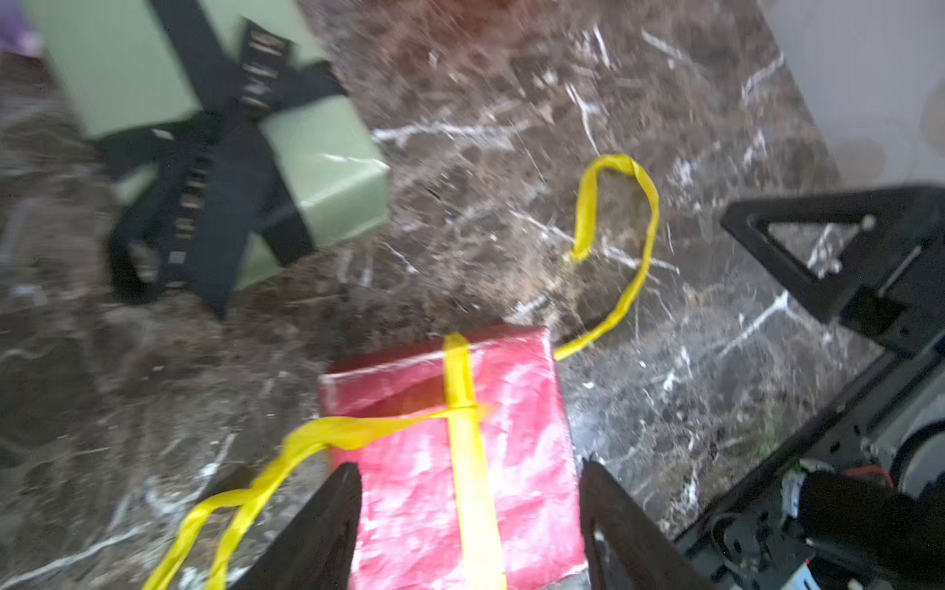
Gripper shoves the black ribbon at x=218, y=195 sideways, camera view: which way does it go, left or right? Left
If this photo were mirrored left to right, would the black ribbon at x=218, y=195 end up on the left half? No
